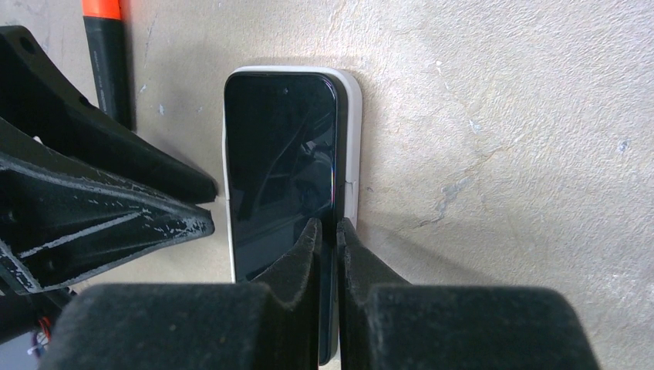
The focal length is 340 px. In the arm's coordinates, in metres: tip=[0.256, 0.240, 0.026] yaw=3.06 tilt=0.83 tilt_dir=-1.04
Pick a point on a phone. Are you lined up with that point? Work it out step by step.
Phone: pixel (291, 123)
Where the gripper would land if lowered vertically: (349, 214)
Gap right in the image ≈ -0.017 m
Gap up in the image ≈ 0.044 m
Image right, in the arm's axes = (cos(yaw), sin(yaw)) = (cos(3.06), sin(3.06)) = (-0.997, 0.082)
Image up, in the arm's axes = (-sin(yaw), cos(yaw)) = (-0.082, -0.997)
Move = gap right * image right + gap up * image up = -0.017 * (-0.997, 0.082) + 0.044 * (-0.082, -0.997) = (0.013, -0.045) m
New position = tip + move = (0.256, 0.240) + (0.013, -0.045) = (0.269, 0.195) m
Distance to move = sqrt(0.013^2 + (-0.045)^2) = 0.047 m
Lined up (within 0.02 m)? 0.047 >= 0.02, so no
